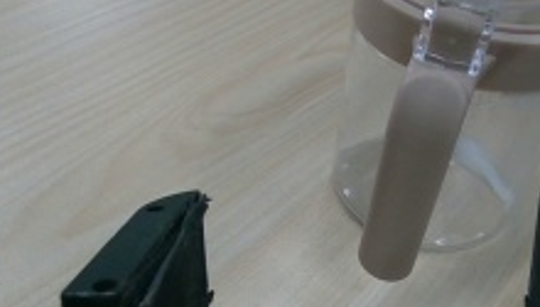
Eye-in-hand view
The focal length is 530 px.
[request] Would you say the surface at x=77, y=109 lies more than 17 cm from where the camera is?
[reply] yes
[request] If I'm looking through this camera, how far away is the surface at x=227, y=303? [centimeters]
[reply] 18.2 cm
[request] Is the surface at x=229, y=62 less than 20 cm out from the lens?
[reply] no
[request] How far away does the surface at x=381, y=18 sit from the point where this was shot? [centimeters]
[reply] 15.6 cm
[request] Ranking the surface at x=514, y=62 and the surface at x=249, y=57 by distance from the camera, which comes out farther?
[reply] the surface at x=249, y=57
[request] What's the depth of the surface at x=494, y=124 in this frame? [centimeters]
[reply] 15.8 cm
